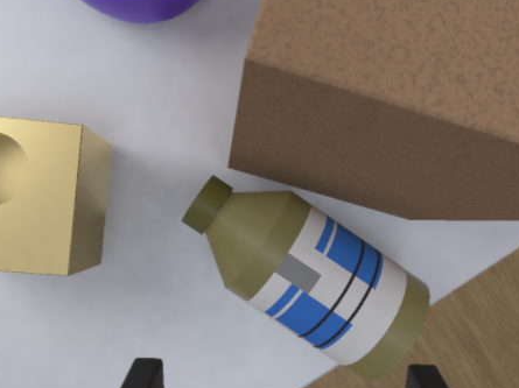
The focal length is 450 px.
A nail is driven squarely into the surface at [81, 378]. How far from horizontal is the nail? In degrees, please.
90
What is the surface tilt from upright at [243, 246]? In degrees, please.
51
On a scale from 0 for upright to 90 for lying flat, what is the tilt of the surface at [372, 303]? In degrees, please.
81
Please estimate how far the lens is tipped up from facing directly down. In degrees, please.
6
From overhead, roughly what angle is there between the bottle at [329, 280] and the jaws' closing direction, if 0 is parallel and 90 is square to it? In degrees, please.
33
